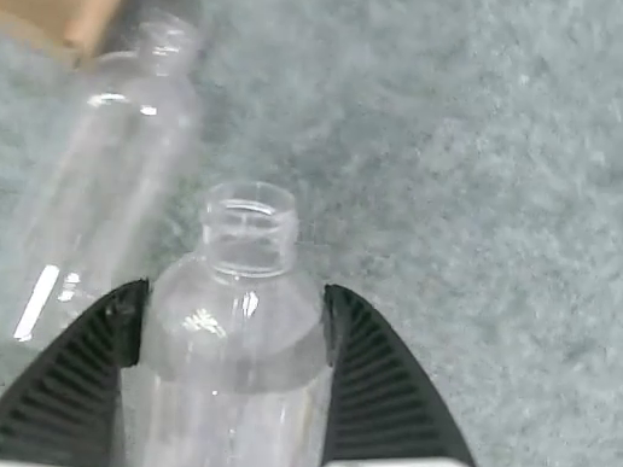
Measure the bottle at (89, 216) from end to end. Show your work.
Actual span: about 13.2 cm
Edges: (32, 345), (178, 18)
Span in the image = sqrt((178 - 32)^2 + (345 - 18)^2) = 358 px
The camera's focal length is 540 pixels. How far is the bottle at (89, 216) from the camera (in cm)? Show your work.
Depth = focal length * actual span / span in the image = 540 * 13.2 / 358 = 19.9 cm
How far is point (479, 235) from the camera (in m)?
0.24
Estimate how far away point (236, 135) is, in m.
0.21
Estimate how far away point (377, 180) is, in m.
0.23
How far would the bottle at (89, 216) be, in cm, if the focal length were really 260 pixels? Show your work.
Depth = focal length * actual span / span in the image = 260 * 13.2 / 358 = 9.6 cm
